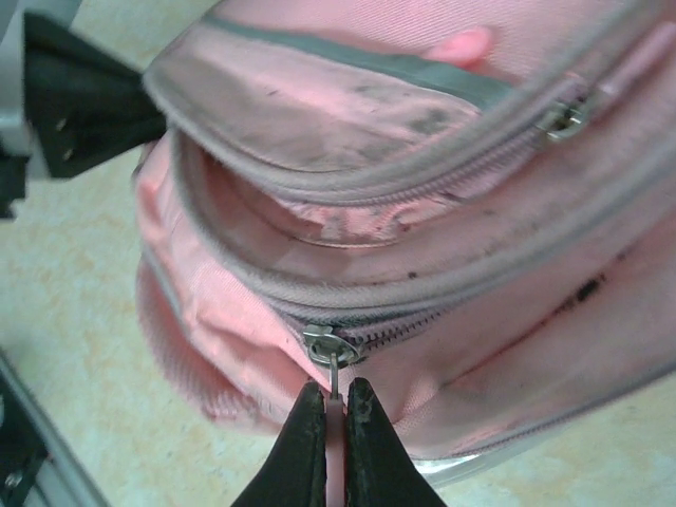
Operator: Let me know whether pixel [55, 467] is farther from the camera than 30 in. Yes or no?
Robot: No.
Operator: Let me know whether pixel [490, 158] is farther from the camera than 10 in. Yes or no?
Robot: No.
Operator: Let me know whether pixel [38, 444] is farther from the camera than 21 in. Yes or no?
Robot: No.
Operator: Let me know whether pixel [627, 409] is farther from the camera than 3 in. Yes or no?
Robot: Yes.
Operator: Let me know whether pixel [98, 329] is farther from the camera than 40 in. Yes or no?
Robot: No.
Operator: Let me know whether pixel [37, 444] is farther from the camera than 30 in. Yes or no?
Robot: No.
